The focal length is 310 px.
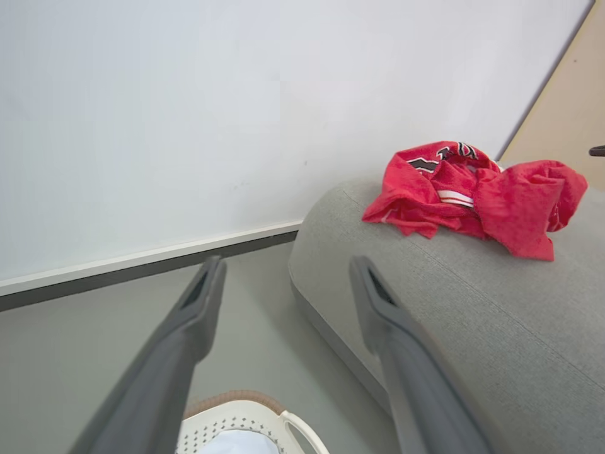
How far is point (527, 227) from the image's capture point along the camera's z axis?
404 mm

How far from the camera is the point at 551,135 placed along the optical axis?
1.38 metres

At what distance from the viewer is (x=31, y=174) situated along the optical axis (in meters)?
0.43

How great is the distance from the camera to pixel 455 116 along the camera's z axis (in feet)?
3.67

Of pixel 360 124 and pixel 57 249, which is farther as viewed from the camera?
pixel 360 124

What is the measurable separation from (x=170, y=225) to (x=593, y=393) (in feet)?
2.29

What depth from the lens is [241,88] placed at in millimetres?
575

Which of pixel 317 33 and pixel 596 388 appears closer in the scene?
pixel 596 388

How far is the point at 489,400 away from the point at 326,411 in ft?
0.92

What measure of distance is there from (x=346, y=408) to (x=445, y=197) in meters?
0.41

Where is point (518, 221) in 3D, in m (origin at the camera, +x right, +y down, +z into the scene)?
(0.275, -0.007, 0.406)

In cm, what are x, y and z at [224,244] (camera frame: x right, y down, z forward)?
(-19.6, 4.5, 75.6)

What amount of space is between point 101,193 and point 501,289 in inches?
24.91

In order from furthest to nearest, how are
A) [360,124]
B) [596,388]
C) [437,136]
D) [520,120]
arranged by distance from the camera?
1. [520,120]
2. [437,136]
3. [360,124]
4. [596,388]

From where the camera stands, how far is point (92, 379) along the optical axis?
0.46 metres

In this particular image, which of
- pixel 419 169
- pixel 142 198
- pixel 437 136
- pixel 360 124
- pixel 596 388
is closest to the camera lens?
pixel 596 388

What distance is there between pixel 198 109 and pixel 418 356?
0.57 m

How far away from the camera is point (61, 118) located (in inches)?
16.59

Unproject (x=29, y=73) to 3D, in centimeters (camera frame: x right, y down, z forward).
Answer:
(-35.7, -20.3, 37.2)

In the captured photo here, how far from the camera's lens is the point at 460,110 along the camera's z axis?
1.11 metres

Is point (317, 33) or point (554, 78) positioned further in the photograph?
point (554, 78)

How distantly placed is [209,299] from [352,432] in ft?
1.86

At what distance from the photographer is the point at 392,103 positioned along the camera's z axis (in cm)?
86.2
